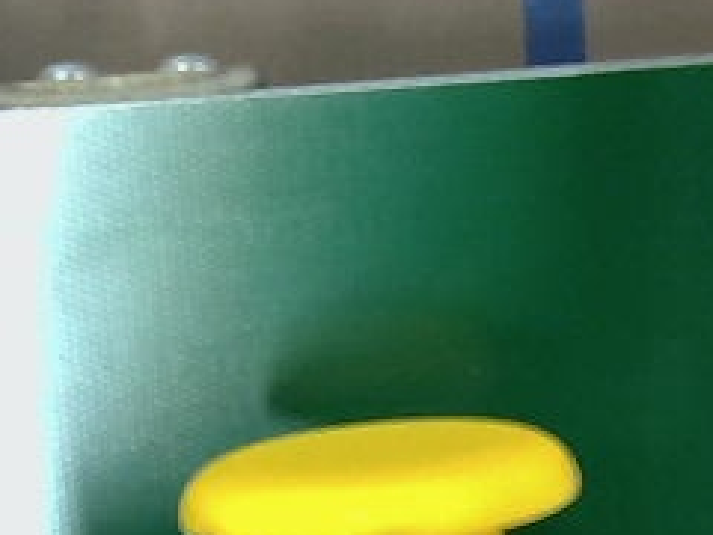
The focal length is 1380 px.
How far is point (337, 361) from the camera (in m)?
0.167
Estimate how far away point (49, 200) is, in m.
0.163
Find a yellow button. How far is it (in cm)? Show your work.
Position in the image: (369, 506)
Edges: (182, 525), (579, 492)
Size in pixels = √((579 - 182)² + (525 - 492)²) = 398 px
Actual size ≈ 4.2 cm
Depth = focal length · actual size / size in pixels = 1380 · 4.2 / 398 = 14.6 cm
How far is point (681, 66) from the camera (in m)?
0.161
